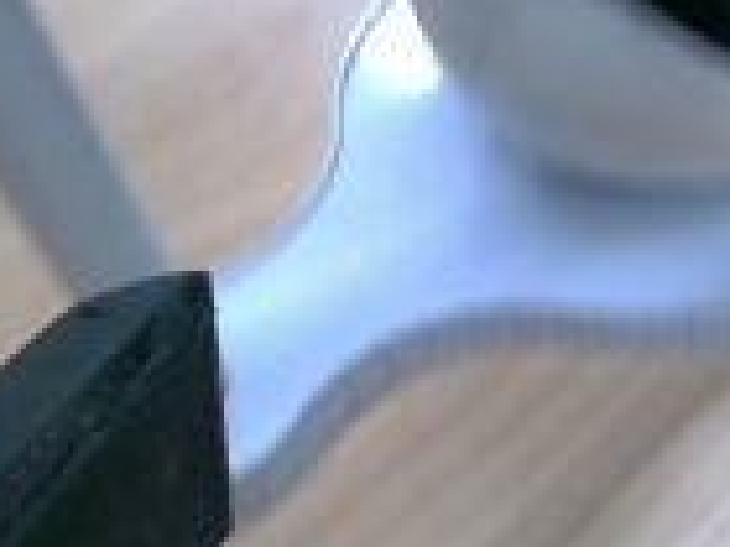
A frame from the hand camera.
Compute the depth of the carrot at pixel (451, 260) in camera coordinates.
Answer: No carrot in view, so I can't say.
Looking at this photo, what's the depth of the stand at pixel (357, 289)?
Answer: From where the picture was taken, the stand at pixel (357, 289) is about 268 millimeters away.
